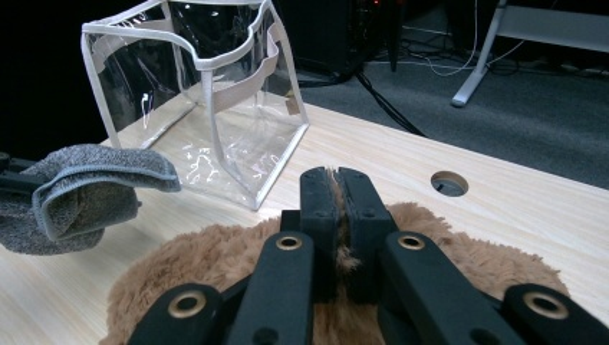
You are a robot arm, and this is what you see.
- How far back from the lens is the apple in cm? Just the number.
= not in frame
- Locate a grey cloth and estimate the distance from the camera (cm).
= x=79, y=194, 27.5 centimetres
